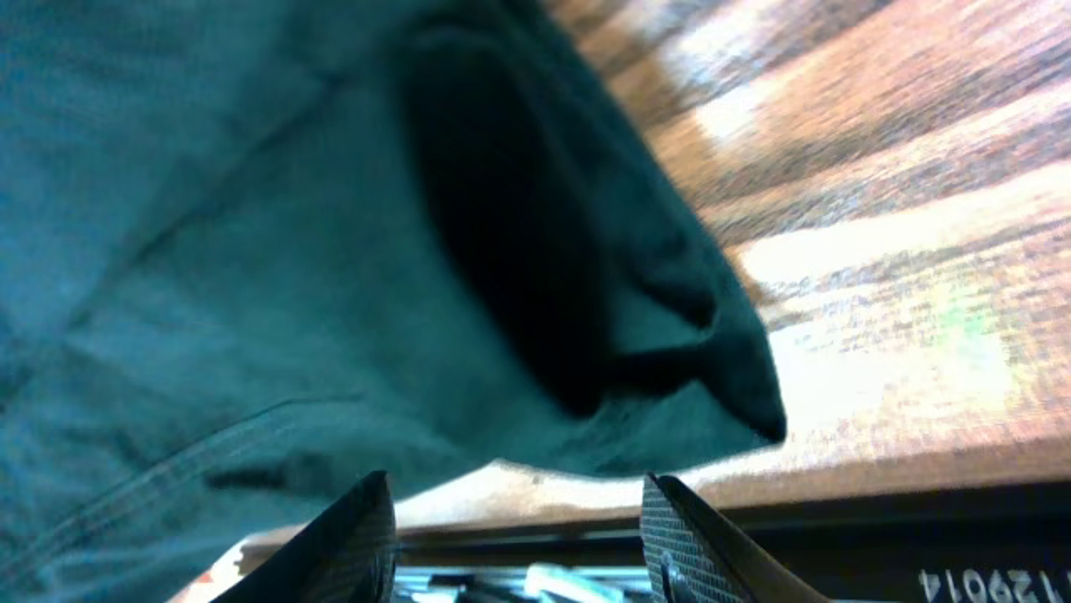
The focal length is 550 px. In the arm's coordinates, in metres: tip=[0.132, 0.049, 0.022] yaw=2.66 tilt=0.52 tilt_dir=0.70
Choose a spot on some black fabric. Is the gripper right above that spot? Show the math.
Black fabric: at (362, 262)
Spot straight below the gripper: (560, 361)
Offset right in the image ≈ -0.041 m
Offset up in the image ≈ 0.017 m
Image right, in the arm's axes = (cos(yaw), sin(yaw)) = (cos(2.66), sin(2.66)) = (-0.886, 0.463)
Image up, in the arm's axes = (-sin(yaw), cos(yaw)) = (-0.463, -0.886)
Move = offset right * image right + offset up * image up = -0.041 * (-0.886, 0.463) + 0.017 * (-0.463, -0.886) = (0.028, -0.034) m
Target = tip + move = (0.132, 0.049) + (0.028, -0.034) = (0.160, 0.015) m
Distance to move = sqrt(0.028^2 + (-0.034)^2) = 0.044 m
Lined up (within 0.02 m)? 0.044 >= 0.02, so no
